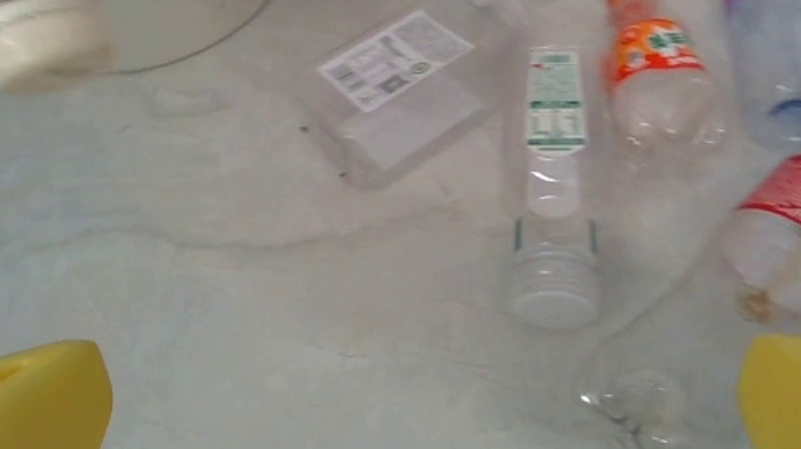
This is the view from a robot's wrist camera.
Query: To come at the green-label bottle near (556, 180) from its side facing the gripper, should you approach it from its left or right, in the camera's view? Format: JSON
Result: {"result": "left"}
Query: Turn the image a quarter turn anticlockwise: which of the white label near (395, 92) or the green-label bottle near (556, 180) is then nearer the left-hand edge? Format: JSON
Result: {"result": "the white label"}
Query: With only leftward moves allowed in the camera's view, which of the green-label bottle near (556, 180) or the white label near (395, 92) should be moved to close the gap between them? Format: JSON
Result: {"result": "the green-label bottle"}
